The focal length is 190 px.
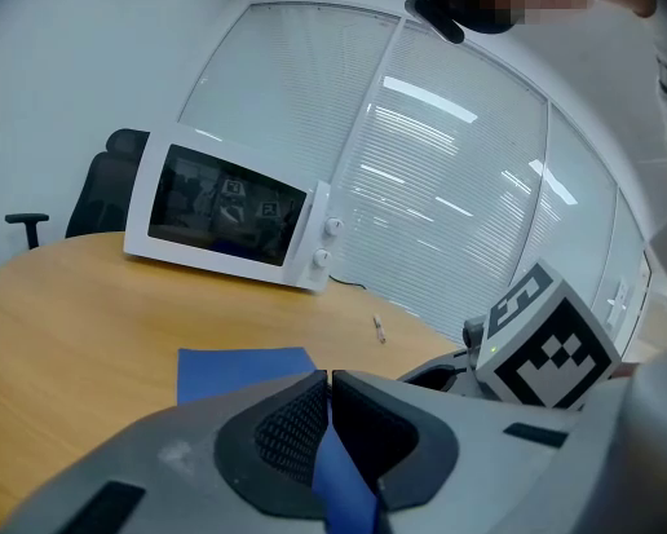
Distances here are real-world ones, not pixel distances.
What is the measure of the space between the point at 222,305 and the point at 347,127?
96.2 cm

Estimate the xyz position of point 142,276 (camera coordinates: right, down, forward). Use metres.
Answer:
(-0.311, 0.011, 0.239)

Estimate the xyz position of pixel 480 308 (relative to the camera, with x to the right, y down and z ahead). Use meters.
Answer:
(0.791, 0.214, 0.905)

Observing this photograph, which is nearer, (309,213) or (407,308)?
(309,213)

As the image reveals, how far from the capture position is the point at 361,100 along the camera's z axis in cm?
81.4

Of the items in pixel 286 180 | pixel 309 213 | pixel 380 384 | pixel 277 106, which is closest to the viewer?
pixel 380 384

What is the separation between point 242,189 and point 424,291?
89.1 cm

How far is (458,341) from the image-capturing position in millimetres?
934

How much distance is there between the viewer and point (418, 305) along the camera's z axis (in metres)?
0.923

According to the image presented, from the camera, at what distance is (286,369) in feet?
0.652

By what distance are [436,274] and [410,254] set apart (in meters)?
0.170

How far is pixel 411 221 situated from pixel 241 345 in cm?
88.0

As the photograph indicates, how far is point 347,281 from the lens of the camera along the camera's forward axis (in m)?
0.923

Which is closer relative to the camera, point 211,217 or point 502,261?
point 211,217

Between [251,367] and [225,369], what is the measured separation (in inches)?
1.07

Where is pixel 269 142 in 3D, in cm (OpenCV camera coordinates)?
(-31.7, -63.3, 87.2)

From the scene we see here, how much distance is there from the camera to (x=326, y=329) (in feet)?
1.109

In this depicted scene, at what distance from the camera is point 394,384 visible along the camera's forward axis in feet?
0.259

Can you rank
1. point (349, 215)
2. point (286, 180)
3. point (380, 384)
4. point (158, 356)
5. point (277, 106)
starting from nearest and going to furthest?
point (380, 384) → point (158, 356) → point (286, 180) → point (349, 215) → point (277, 106)

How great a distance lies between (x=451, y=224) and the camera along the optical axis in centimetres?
86.7

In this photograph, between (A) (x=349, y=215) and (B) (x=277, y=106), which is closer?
(A) (x=349, y=215)

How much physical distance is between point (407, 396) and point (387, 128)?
42.27 inches

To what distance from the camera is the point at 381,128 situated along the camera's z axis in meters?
0.828
